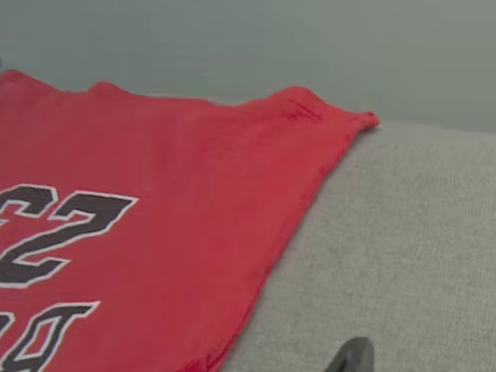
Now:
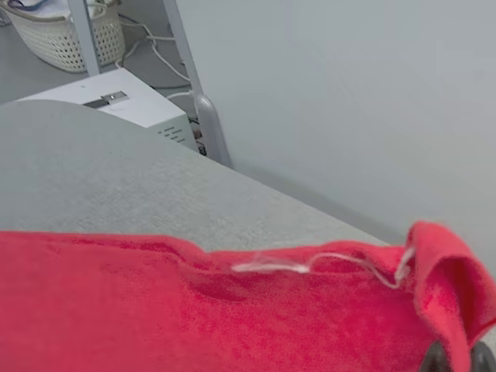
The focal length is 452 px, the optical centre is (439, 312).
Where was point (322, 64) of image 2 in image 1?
out of view
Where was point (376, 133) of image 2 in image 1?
[194, 32]
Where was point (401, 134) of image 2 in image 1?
[218, 24]
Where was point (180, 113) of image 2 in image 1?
out of view
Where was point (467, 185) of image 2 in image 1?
[297, 57]
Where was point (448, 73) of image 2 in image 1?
out of view
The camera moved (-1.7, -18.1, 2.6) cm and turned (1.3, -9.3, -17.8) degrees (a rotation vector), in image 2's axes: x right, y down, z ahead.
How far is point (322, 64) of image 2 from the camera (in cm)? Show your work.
In image 1: out of view, so can't triangulate
Depth ≈ 56.6 cm
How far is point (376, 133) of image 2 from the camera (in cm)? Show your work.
In image 1: (194, 32)
Lens distortion: too large to triangulate
Depth ≈ 59.2 cm
